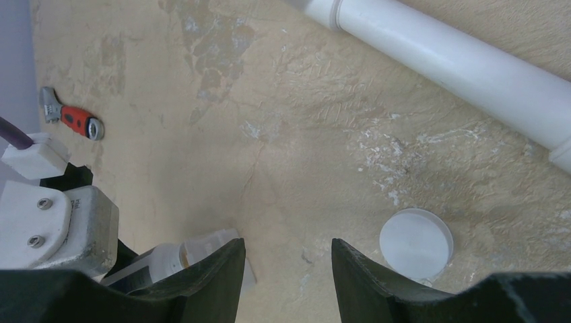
The estimated depth of the surface at x=289, y=107 from the camera is 22.6 centimeters.
From the viewpoint, the surface at x=135, y=219 is farther than the surface at x=407, y=72 by approximately 21.9 centimeters.
Of the surface at x=285, y=183 and the surface at x=69, y=40, the shallower in depth is the surface at x=285, y=183.
From the viewpoint of this photo, the surface at x=100, y=204 is 15.0 centimeters away.
